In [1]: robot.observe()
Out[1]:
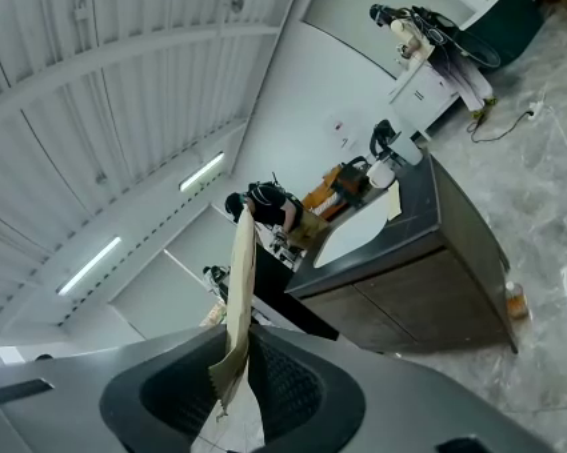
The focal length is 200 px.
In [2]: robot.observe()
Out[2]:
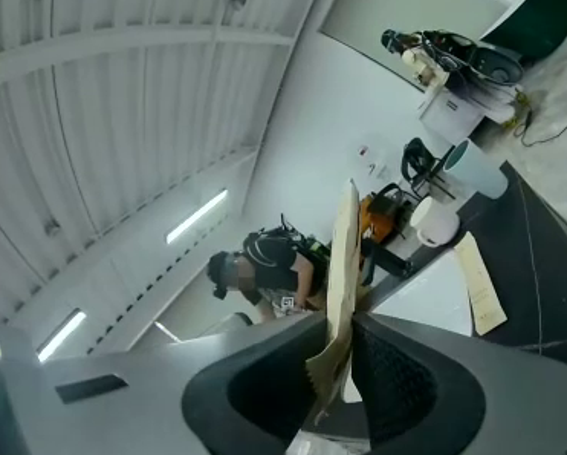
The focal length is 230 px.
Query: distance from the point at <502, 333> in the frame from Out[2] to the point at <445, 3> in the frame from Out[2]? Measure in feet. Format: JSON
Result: {"answer_ft": 11.3}
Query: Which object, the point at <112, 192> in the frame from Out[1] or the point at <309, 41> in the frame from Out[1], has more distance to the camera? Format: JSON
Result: {"answer": "point at <309, 41> in the frame from Out[1]"}
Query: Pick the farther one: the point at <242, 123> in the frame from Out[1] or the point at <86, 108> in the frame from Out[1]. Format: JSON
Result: {"answer": "point at <242, 123> in the frame from Out[1]"}
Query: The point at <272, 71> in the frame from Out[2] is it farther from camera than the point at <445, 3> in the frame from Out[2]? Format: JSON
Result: {"answer": true}
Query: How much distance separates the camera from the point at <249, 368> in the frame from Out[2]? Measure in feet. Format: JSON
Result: {"answer_ft": 0.3}
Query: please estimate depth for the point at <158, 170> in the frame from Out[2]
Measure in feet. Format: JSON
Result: {"answer_ft": 8.6}
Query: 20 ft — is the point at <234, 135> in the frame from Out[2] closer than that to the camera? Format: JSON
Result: {"answer": true}
